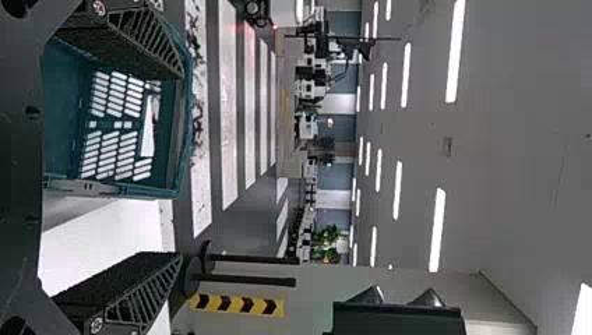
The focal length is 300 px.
> Which one is closer up, pixel (x=387, y=190) or pixel (x=217, y=307)?
Pixel (x=217, y=307).
> Tell me how far into the scene the grey ceiling at (x=517, y=140) sits, measured from the camera. No need to be exact.
2.5 m.
> In the actual world, pixel (x=549, y=313) is how far from pixel (x=243, y=32)? No need to be exact.
4.0 m.
> What's the distance to pixel (x=425, y=119) from the camera position? No need to be exact.
4.9 m.
> Note to self: check how much farther pixel (x=373, y=218) is from the camera than pixel (x=243, y=32). No need to be exact.
5.1 m.
> Which sits in front relative to the camera, pixel (x=549, y=313) or pixel (x=413, y=193)?
Pixel (x=549, y=313).
